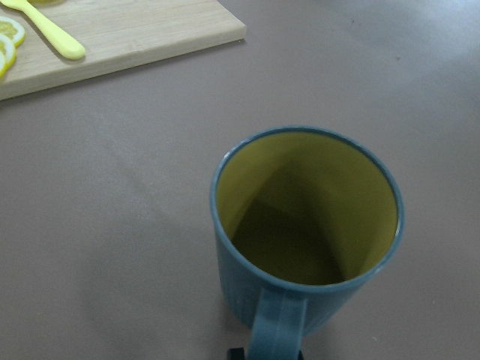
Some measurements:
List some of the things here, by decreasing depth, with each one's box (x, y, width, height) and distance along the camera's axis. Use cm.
- wooden cutting board: [0, 0, 246, 100]; 35.9 cm
- lemon slice: [0, 16, 26, 30]; 32.6 cm
- yellow plastic utensil: [0, 0, 86, 60]; 32.3 cm
- lemon slice: [0, 34, 16, 35]; 30.1 cm
- lemon slice: [0, 52, 7, 26]; 28.8 cm

